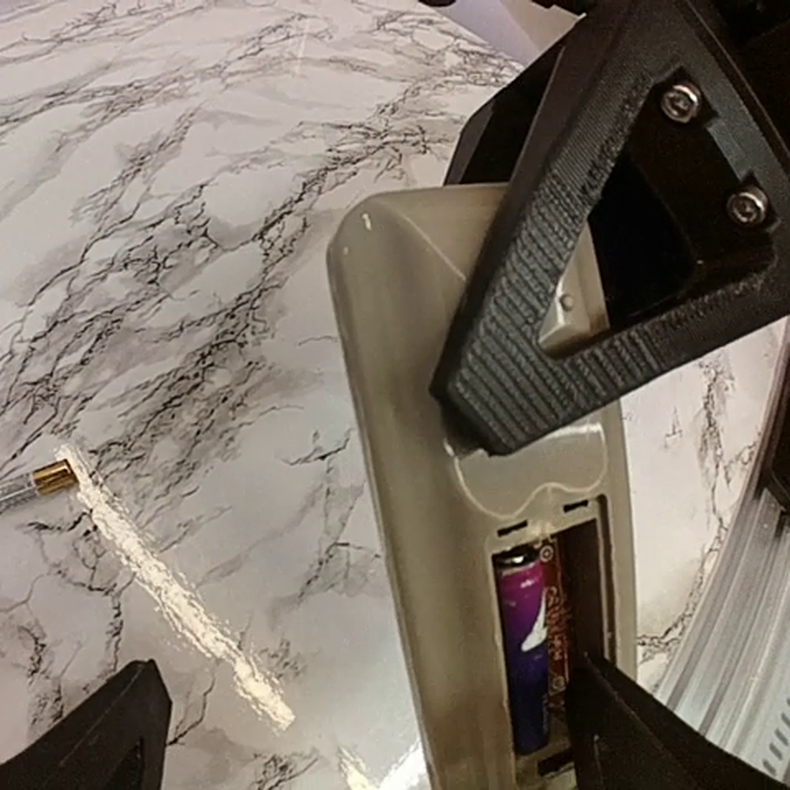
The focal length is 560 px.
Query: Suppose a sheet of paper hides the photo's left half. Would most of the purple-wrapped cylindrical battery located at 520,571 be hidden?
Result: No.
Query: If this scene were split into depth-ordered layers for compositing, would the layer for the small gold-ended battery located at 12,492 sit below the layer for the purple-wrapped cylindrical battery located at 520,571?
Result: Yes.
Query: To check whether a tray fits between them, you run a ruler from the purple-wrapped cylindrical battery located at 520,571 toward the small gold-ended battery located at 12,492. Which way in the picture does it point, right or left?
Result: Left.
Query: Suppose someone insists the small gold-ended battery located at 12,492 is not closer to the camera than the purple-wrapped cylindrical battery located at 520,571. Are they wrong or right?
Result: Right.
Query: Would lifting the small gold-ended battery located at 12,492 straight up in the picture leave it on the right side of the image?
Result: No.
